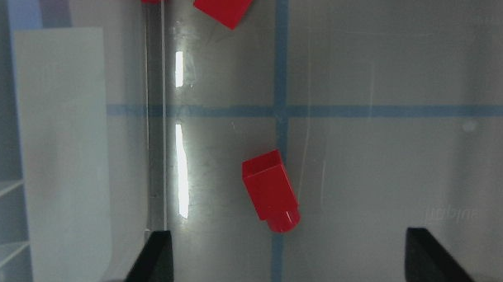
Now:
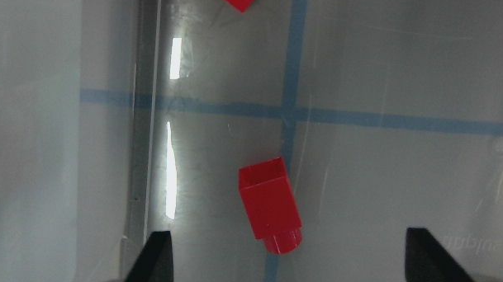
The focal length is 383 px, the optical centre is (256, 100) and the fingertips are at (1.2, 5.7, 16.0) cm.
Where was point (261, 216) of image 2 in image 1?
[262, 199]
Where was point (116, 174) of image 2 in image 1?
[136, 175]
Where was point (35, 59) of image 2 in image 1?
[74, 82]
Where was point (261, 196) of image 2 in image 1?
[261, 183]
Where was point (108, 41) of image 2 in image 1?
[124, 63]
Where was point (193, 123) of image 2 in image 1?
[199, 126]
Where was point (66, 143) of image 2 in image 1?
[98, 148]
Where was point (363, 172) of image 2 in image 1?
[352, 157]
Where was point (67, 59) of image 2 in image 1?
[95, 80]
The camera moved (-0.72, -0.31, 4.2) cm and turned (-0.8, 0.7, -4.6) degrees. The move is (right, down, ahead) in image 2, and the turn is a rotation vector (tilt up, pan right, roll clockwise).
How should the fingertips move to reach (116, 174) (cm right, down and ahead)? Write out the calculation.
Match in image 1: (136, 175)
Lens distortion: small
Corrected for the turn = (136, 175) rotated by (0.8, -0.7, 4.6) degrees = (126, 160)
Parallax in y = 160 - 174 = -14 px
Pixels from centre = 160 - 100 = 60 px
Depth = (focal length × move down - pixels from centre × move ahead) / parallax = (383 × (-0.31) - 60 × 4.2) / (-14) = (-118.73 - 252) / (-14) = -370.73 / (-14) = 26.5 cm
Right of the camera = (x - centre x) × depth / focal length = (116 - 256) × 26.5 / 383 = -9.7 cm
Down from the camera = (y - centre y) × depth / focal length = (174 - 100) × 26.5 / 383 = 5.1 cm
Offset = (right, down, depth) - fingertips = (-9.7, 5.1, 26.5) - (1.2, 5.7, 16.0) = (-10.9, -0.6, 10.5) cm
Between the fingers? no
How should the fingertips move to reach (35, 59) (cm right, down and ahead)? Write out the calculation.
Match in image 1: (74, 82)
Lens distortion: small
Corrected for the turn = (74, 82) rotated by (0.8, -0.7, 4.6) degrees = (70, 62)
Parallax in x = 70 - 35 = 35 px
Pixels from centre = 70 - 256 = -186 px
Depth = (focal length × move right - pixels from centre × move ahead) / parallax = (383 × (-0.72) - (-186) × 4.2) / 35 = (-275.76 - (-781.2)) / 35 = 505.44 / 35 = 14.4 cm
Right of the camera = (x - centre x) × depth / focal length = (35 - 256) × 14.4 / 383 = -8.3 cm
Down from the camera = (y - centre y) × depth / focal length = (59 - 100) × 14.4 / 383 = -1.5 cm
Offset = (right, down, depth) - fingertips = (-8.3, -1.5, 14.4) - (1.2, 5.7, 16.0) = (-9.5, -7.2, -1.6) cm
Between the fingers? no
